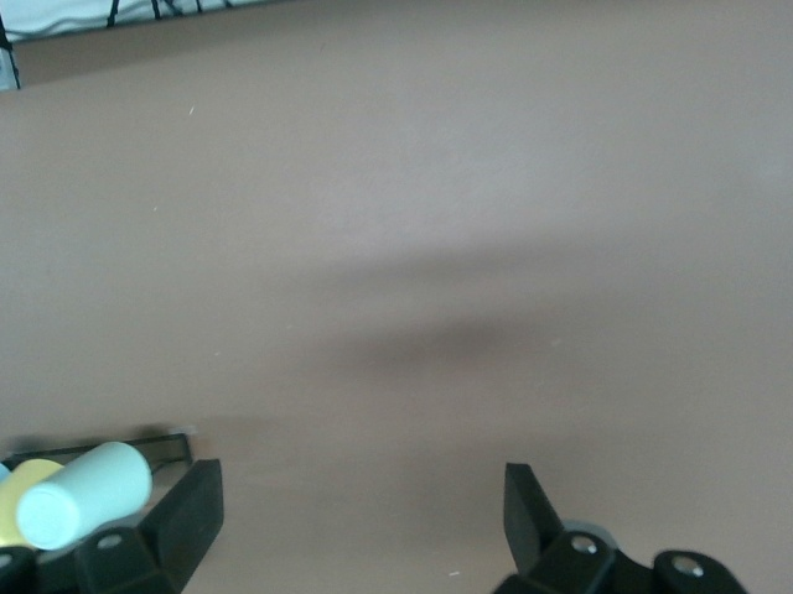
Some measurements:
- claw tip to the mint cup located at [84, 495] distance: 37 centimeters
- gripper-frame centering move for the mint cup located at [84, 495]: left 26 centimeters, down 14 centimeters
